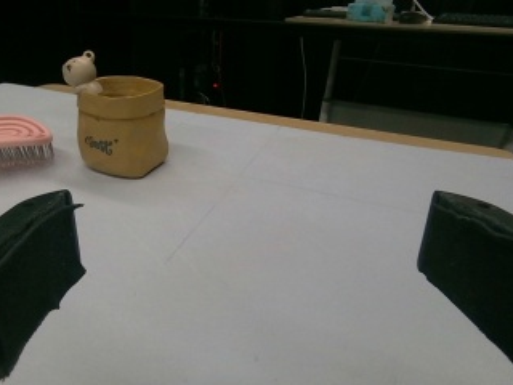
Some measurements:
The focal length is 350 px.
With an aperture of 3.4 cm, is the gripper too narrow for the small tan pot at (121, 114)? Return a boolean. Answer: true
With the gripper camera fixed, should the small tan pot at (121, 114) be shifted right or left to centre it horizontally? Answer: right
